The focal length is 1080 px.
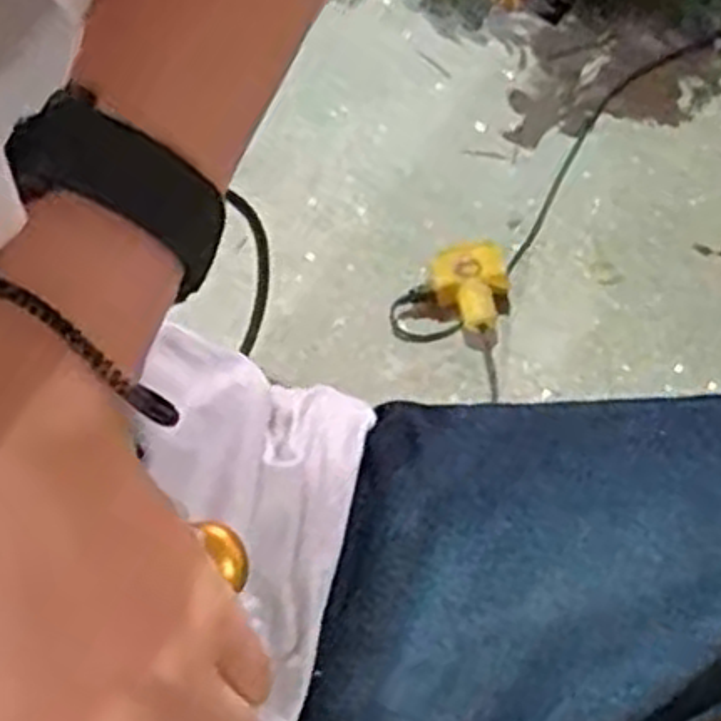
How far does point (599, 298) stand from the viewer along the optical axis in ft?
3.479

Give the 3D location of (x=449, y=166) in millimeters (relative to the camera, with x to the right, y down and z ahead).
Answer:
(97, -212, 1175)

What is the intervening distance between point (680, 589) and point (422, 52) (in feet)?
3.337

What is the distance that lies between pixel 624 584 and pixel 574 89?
37.62 inches

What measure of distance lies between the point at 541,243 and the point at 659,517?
2.459 feet

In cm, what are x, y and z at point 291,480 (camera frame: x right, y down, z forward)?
(-2.3, 4.0, 36.0)

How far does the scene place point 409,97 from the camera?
49.37 inches

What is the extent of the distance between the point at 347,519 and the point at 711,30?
987mm

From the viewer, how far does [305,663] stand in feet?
1.119

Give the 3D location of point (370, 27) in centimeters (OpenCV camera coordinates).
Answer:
(1.3, -40.3, 130.7)

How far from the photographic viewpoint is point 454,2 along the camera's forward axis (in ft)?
4.205

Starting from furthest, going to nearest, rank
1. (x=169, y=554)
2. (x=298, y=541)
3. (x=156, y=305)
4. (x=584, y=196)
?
1. (x=584, y=196)
2. (x=298, y=541)
3. (x=156, y=305)
4. (x=169, y=554)

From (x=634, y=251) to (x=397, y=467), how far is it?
0.766m

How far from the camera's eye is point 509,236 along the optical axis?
1.101m

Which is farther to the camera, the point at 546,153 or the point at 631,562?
the point at 546,153

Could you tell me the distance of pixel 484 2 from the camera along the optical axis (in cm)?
126.8

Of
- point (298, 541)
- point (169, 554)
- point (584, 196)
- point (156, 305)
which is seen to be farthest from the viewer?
point (584, 196)

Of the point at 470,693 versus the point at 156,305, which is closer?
the point at 156,305

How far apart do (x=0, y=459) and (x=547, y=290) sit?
34.74 inches

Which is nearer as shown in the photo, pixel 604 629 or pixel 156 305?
pixel 156 305

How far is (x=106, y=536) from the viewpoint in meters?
0.255

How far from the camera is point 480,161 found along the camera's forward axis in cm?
116.9

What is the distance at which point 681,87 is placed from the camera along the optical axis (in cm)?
120.6
